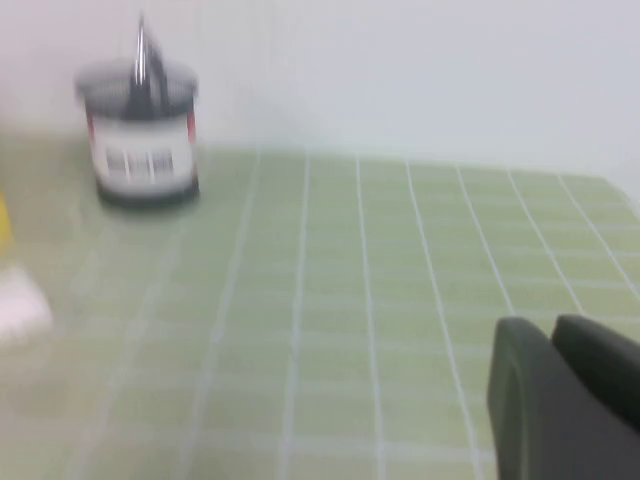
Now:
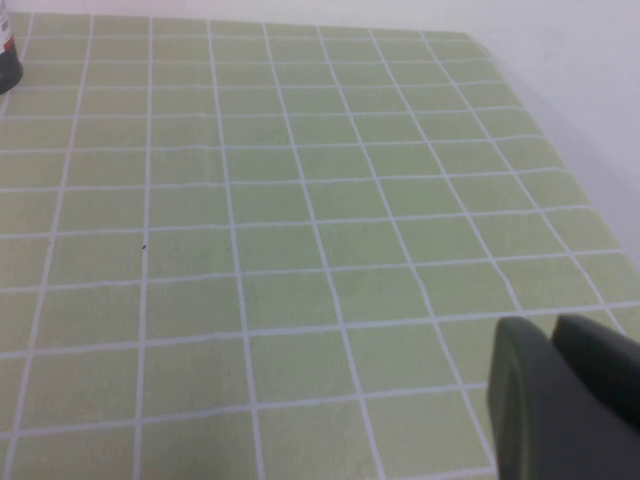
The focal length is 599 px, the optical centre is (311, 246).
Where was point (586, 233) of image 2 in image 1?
out of view
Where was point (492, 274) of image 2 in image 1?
hidden
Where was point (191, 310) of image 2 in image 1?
[330, 398]
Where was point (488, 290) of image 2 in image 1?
hidden
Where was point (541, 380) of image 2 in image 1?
on the gripper
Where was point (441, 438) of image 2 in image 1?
out of view
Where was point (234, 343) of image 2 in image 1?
[367, 438]
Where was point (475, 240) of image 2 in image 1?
hidden
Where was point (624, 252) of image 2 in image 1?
out of view
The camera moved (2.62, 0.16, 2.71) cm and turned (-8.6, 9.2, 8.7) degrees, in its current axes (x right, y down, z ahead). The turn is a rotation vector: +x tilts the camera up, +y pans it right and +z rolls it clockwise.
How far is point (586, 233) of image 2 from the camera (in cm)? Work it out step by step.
Match in image 1: out of view, so can't triangulate
Estimated depth ≈ 38.0 cm
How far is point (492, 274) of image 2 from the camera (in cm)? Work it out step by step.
Match in image 1: hidden, so can't triangulate
Estimated depth ≈ 34.3 cm
